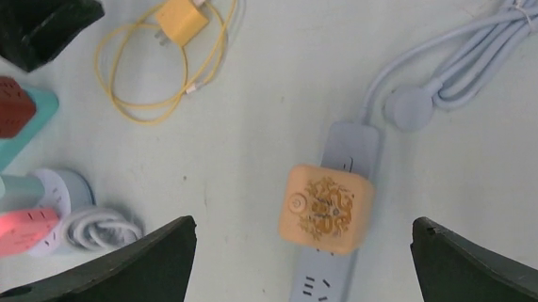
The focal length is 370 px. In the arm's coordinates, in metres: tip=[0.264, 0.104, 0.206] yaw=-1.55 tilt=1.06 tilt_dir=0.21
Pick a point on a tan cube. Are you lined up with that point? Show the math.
Tan cube: at (327, 204)
Spot straight below the gripper: (355, 226)
Offset right in the picture ≈ -0.019 m
Offset up in the picture ≈ 0.015 m
Picture right, in the arm's axes = (cos(yaw), sin(yaw)) = (cos(-1.55), sin(-1.55)) = (0.021, -1.000)
Picture up, in the arm's axes = (-sin(yaw), cos(yaw)) = (1.000, 0.021)
Move = offset right · picture right + offset up · picture up = -0.019 · (0.021, -1.000) + 0.015 · (1.000, 0.021) = (0.015, 0.019) m
Goal = tip + move = (0.264, 0.104) + (0.015, 0.019) = (0.279, 0.123) m
Length of the move = √(0.015² + 0.019²) = 0.024 m
Lined up (within 0.02 m)? 0.024 ≥ 0.02, so no
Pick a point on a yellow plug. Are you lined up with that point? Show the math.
Yellow plug: at (181, 19)
Spot straight below the gripper: (355, 226)
Offset right in the picture ≈ -0.185 m
Offset up in the picture ≈ 0.215 m
Picture right, in the arm's axes = (cos(yaw), sin(yaw)) = (cos(-1.55), sin(-1.55)) = (0.021, -1.000)
Picture up, in the arm's axes = (-sin(yaw), cos(yaw)) = (1.000, 0.021)
Move = offset right · picture right + offset up · picture up = -0.185 · (0.021, -1.000) + 0.215 · (1.000, 0.021) = (0.211, 0.190) m
Goal = tip + move = (0.264, 0.104) + (0.211, 0.190) = (0.475, 0.294) m
Length of the move = √(0.211² + 0.190²) = 0.284 m
Lined up (within 0.02 m)? 0.284 ≥ 0.02, so no
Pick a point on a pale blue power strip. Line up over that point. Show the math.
Pale blue power strip: at (44, 99)
Spot straight below the gripper: (355, 226)
Offset right in the picture ≈ -0.384 m
Offset up in the picture ≈ 0.157 m
Picture right, in the arm's axes = (cos(yaw), sin(yaw)) = (cos(-1.55), sin(-1.55)) = (0.021, -1.000)
Picture up, in the arm's axes = (-sin(yaw), cos(yaw)) = (1.000, 0.021)
Move = offset right · picture right + offset up · picture up = -0.384 · (0.021, -1.000) + 0.157 · (1.000, 0.021) = (0.149, 0.387) m
Goal = tip + move = (0.264, 0.104) + (0.149, 0.387) = (0.413, 0.491) m
Length of the move = √(0.149² + 0.387²) = 0.415 m
Already lined up (within 0.02 m)? 0.415 ≥ 0.02, so no
